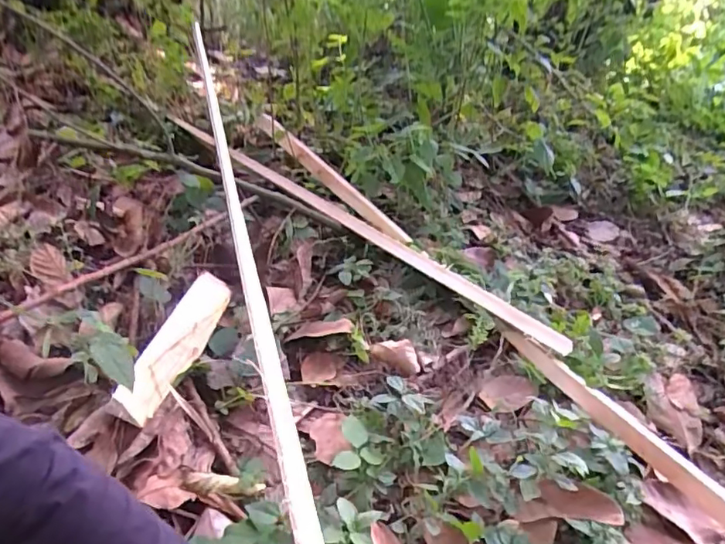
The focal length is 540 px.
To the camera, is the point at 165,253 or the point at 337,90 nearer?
the point at 165,253

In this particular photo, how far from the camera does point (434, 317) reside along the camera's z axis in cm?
90.7

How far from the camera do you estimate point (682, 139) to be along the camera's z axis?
1.582 meters

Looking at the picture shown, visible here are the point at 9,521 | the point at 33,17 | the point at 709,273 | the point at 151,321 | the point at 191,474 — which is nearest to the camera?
the point at 9,521

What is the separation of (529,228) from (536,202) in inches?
5.58

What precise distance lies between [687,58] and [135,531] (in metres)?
2.153

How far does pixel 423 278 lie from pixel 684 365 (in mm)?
469

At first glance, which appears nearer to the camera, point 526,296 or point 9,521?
point 9,521

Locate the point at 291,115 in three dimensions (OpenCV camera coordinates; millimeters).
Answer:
(-201, -440, 1516)

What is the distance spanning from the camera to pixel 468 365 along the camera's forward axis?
85.1 centimetres

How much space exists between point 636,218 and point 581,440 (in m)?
0.808

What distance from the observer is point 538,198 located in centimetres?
136.6

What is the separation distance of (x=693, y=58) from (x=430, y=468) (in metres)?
1.889

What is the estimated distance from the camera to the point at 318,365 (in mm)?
834

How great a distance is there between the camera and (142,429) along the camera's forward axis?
647 millimetres

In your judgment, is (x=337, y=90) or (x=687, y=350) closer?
(x=687, y=350)

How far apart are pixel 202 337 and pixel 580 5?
2.217 metres

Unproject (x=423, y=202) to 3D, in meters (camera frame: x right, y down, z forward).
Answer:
(0.129, -0.149, 1.149)

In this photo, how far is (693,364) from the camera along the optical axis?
93.2 cm

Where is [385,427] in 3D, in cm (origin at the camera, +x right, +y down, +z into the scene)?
(3.0, 20.7, 71.7)

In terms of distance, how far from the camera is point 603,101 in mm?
1663

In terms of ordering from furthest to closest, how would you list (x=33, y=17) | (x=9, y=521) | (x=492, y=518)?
(x=33, y=17) > (x=492, y=518) > (x=9, y=521)

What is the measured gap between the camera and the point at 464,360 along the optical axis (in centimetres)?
85.0
